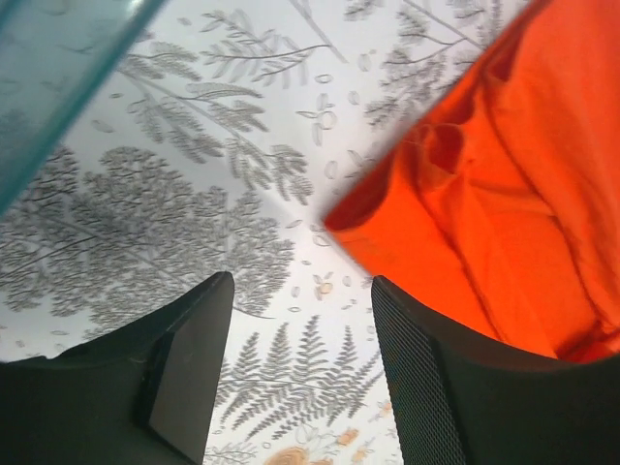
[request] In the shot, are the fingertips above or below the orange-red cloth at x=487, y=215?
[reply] below
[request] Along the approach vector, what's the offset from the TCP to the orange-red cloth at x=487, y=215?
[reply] 8.5 cm
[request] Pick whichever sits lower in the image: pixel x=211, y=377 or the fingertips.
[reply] pixel x=211, y=377
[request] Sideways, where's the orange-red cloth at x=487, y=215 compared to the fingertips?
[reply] 12.0 cm right
